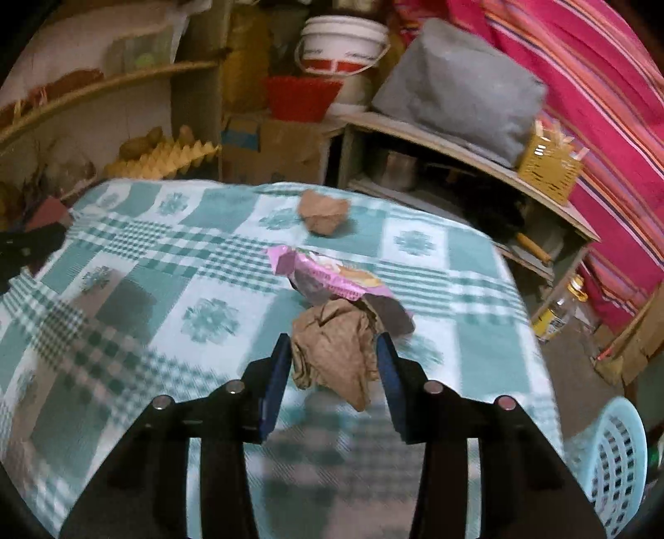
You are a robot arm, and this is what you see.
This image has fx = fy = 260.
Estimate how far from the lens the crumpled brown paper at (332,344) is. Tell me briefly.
The depth of the crumpled brown paper at (332,344) is 10.6cm.

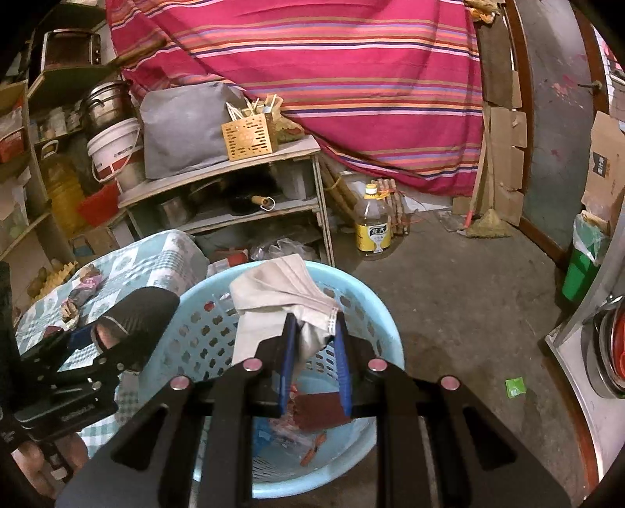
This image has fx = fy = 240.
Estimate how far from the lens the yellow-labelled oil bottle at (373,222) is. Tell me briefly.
The depth of the yellow-labelled oil bottle at (373,222) is 99.9cm.

